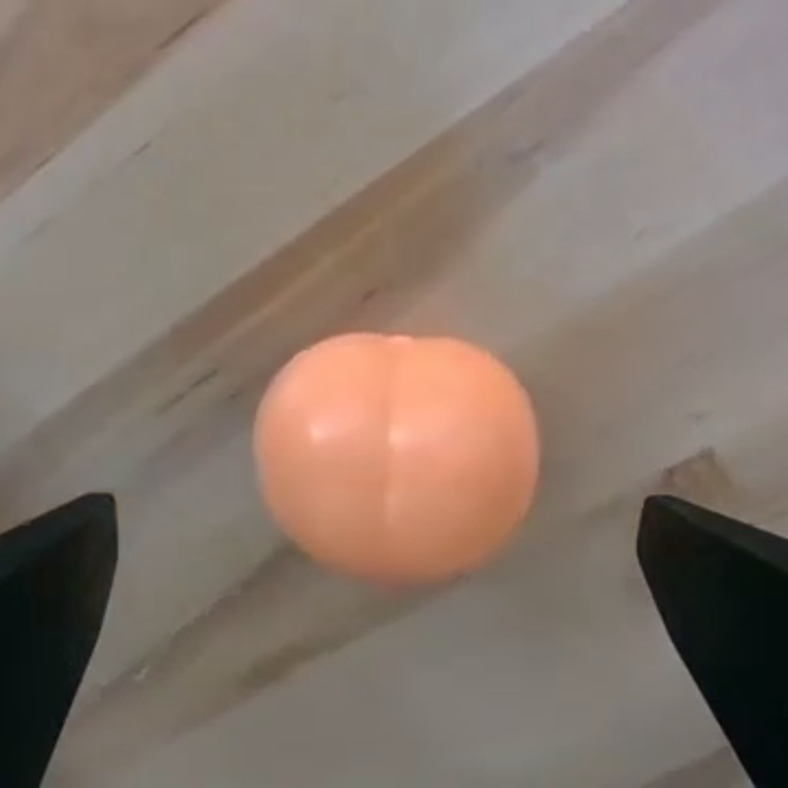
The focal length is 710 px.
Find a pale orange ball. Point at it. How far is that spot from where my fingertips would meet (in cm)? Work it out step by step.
Where the fingertips would meet: pixel (382, 525), depth ≈ 11.0 cm
Pale orange ball: pixel (395, 436), depth ≈ 12.1 cm
Forward = object depth − fingertip depth = 12.1 − 11.0 = 1.1 cm
Right of the fingertips ≈ 0.3 cm
Down from the fingertips ≈ -1.3 cm
Distance = √(forward² + right² + down²) = √(1.1² + 0.3² + (-1.3)²) = 1.7 cm
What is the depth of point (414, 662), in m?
0.19
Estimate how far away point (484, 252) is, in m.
0.15
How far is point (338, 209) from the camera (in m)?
0.15
